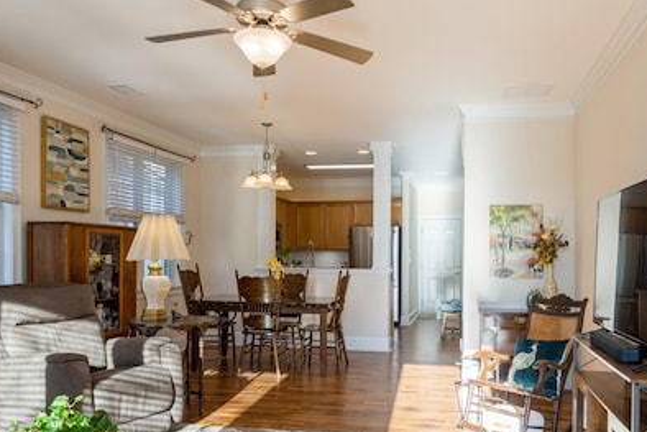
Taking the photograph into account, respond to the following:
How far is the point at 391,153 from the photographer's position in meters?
7.41

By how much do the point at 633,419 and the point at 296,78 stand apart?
3.64 m

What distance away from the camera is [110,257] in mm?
5065

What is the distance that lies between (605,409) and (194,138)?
238 inches

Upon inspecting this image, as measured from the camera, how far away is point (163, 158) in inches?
273

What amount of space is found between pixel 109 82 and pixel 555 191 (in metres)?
4.20

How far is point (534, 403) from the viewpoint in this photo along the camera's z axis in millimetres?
4427

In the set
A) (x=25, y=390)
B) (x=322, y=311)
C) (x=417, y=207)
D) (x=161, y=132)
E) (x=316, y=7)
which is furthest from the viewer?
(x=417, y=207)

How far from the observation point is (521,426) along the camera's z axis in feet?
11.2

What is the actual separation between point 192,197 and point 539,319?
5.06 meters

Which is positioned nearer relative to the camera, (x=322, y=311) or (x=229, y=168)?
(x=322, y=311)

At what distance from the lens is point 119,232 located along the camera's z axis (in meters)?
5.19

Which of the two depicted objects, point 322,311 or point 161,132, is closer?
point 322,311

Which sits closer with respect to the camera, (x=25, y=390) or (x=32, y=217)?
(x=25, y=390)

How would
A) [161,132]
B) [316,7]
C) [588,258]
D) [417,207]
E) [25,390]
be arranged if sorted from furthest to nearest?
1. [417,207]
2. [161,132]
3. [588,258]
4. [25,390]
5. [316,7]

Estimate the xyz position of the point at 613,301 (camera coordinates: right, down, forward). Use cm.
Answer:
(144, 42, 263)

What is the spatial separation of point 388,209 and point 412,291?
3579 mm

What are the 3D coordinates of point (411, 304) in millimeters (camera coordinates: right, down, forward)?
(1651, 1663, 10086)

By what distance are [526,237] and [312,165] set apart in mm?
4465

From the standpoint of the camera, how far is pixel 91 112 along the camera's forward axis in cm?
565

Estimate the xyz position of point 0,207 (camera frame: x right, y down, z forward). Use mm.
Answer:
(-2634, -50, 4720)

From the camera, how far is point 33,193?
16.2 ft

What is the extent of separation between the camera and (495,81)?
4640 millimetres
